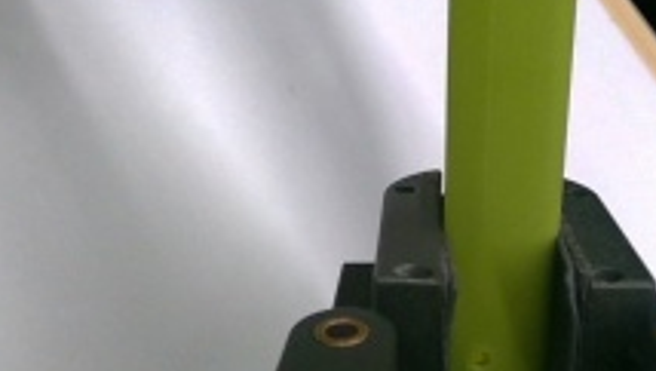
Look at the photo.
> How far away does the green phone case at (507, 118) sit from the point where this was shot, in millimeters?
Maybe 78 mm.
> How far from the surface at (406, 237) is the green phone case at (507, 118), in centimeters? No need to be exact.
Best guess: 2 cm.
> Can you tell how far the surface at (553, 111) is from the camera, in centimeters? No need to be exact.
Roughly 8 cm.
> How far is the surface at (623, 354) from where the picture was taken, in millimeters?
Close to 72 mm.
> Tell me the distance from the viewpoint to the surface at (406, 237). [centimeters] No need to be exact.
Roughly 9 cm from the viewpoint.
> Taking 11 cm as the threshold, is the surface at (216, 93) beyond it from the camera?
Yes
